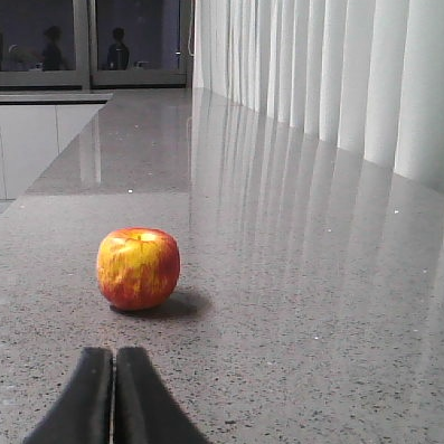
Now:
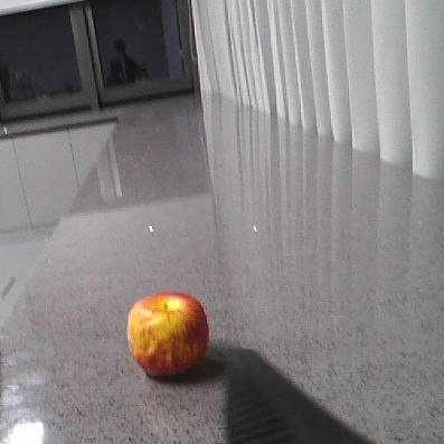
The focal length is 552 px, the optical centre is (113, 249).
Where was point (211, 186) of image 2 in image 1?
[195, 163]
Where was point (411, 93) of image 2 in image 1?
[402, 93]
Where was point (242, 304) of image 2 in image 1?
[214, 260]
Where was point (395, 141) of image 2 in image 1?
[379, 142]
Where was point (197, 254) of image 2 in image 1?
[174, 216]
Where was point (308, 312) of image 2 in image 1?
[279, 273]
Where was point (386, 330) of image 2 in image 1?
[355, 294]
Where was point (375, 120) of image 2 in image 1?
[362, 121]
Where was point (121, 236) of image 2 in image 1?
[98, 194]
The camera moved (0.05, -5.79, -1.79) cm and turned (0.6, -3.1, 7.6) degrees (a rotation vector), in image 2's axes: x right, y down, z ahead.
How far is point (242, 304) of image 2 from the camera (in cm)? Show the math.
Match in image 1: (214, 260)
Lens distortion: small
Corrected for the turn = (214, 260) rotated by (-0.6, 3.1, -7.6) degrees = (246, 250)
Shift in y = 250 − 304 = -54 px
Pixels from centre = 250 − 249 = 1 px
Depth = (focal length × move down − pixels from centre × move ahead) / shift = (552 × (-5.79) − 1 × (-1.79)) / (-54) = (-3196.08 − (-1.79)) / (-54) = -3194.29 / (-54) = 59.2 cm
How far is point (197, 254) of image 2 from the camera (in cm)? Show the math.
Match in image 1: (174, 216)
Lens distortion: small
Corrected for the turn = (174, 216) rotated by (-0.6, 3.1, -7.6) degrees = (200, 212)
Shift in y = 212 − 254 = -42 px
Pixels from centre = 212 − 249 = -37 px
Depth = (focal length × move down − pixels from centre × move ahead) / shift = (552 × (-5.79) − (-37) × (-1.79)) / (-42) = (-3196.08 − 66.23) / (-42) = -3262.31 / (-42) = 77.7 cm
